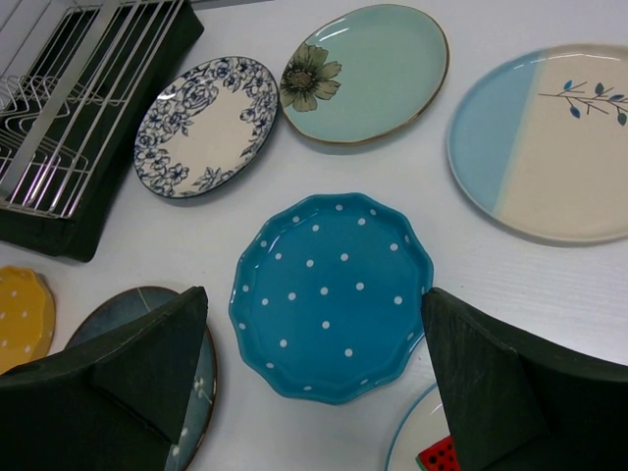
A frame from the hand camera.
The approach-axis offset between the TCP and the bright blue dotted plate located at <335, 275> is 13.8 cm.
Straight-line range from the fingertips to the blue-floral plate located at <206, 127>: 42.7 cm.
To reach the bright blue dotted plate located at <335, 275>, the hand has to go right.
